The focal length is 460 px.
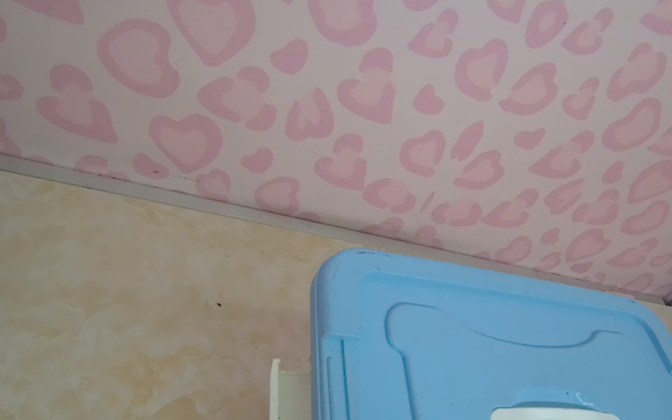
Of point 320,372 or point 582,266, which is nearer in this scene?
point 320,372

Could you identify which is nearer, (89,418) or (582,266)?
(89,418)

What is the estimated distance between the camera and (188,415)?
0.381 metres

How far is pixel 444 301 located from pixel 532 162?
33.1 centimetres

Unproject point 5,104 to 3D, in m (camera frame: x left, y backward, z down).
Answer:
(0.315, -0.475, -0.091)

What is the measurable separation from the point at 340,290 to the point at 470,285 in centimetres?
11.2

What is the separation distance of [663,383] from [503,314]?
0.523ft

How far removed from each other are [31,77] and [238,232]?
231 mm

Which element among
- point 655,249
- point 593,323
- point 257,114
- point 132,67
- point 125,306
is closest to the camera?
point 593,323

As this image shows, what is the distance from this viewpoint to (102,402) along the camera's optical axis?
367 millimetres

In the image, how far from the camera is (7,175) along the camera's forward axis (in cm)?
47.2

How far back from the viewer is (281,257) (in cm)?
53.0

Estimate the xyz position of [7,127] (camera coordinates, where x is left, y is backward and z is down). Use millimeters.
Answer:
(325, -491, -74)

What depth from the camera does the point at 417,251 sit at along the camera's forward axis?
644 mm

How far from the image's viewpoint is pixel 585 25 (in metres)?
0.472

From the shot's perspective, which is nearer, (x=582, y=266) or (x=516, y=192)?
(x=516, y=192)

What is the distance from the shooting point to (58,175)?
1.650 feet

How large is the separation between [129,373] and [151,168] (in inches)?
9.04

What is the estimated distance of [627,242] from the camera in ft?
2.350

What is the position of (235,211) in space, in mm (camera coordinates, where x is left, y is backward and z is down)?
(118, -563, 4)

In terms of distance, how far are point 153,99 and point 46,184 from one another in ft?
0.435

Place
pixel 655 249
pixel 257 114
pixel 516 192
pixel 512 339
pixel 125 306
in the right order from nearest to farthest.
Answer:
pixel 512 339, pixel 125 306, pixel 257 114, pixel 516 192, pixel 655 249

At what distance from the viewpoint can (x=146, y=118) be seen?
0.497m
